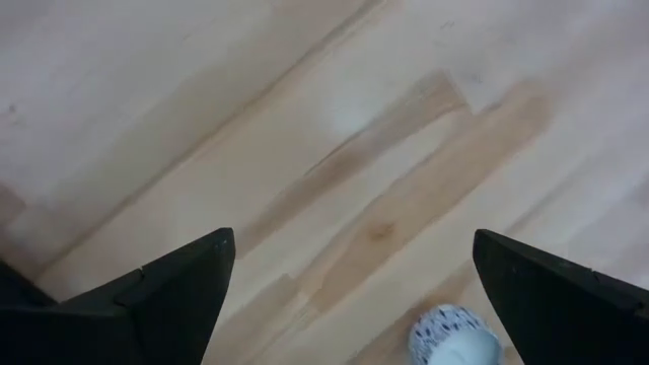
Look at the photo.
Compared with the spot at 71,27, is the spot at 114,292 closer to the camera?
Yes
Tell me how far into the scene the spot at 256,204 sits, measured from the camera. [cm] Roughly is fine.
21
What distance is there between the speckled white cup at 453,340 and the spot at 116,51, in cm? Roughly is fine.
27
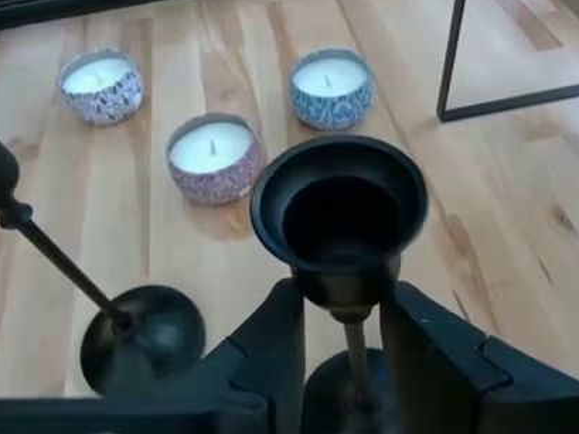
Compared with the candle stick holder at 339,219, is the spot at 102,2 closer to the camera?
No
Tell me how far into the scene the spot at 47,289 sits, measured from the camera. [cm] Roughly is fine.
29
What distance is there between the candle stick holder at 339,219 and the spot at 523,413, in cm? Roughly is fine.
6
